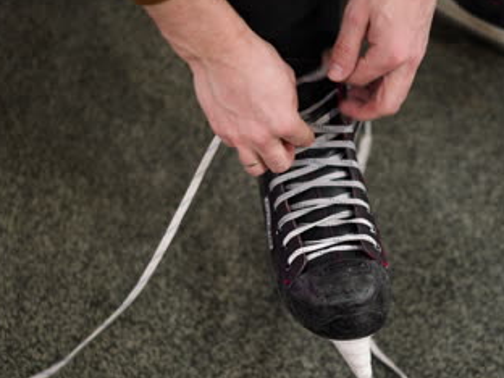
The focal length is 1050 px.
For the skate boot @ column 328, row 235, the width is 4 inches.
